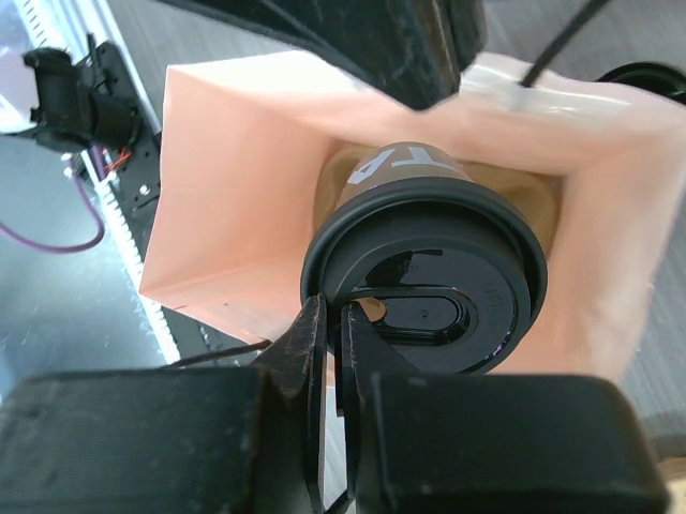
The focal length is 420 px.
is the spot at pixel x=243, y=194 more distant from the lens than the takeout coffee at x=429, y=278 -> yes
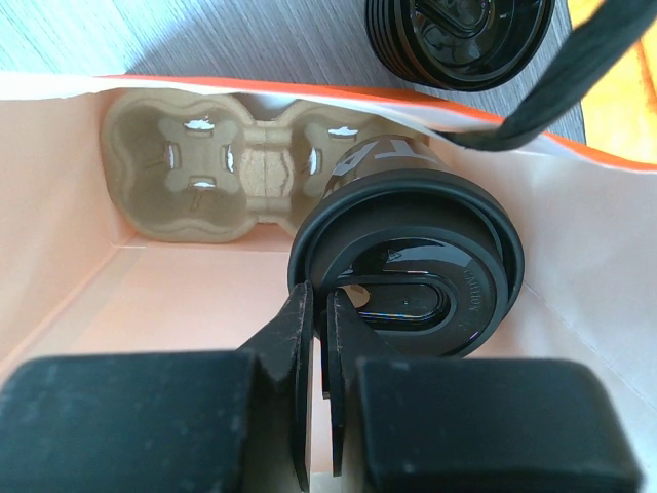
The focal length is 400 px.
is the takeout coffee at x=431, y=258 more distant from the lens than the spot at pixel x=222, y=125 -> no
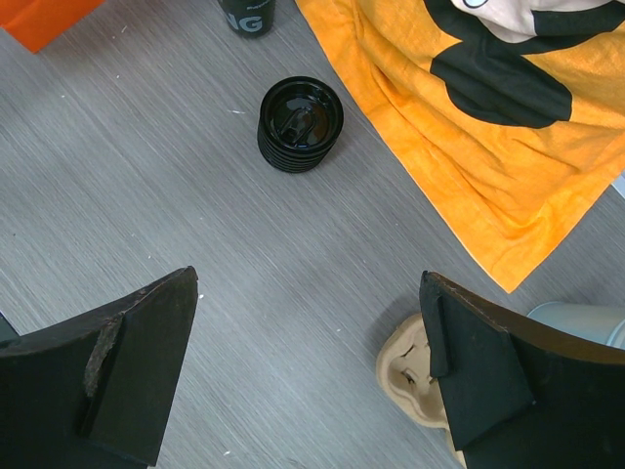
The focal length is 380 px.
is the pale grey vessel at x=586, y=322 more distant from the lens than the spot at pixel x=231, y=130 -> no
